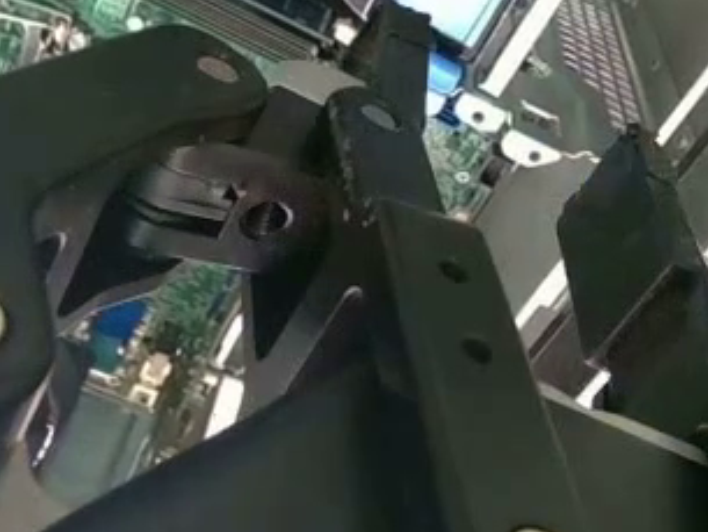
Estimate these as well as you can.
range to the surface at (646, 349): 11.9cm
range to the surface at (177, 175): 10.0cm
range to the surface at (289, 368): 10.4cm
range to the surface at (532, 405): 7.6cm
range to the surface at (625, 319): 12.6cm
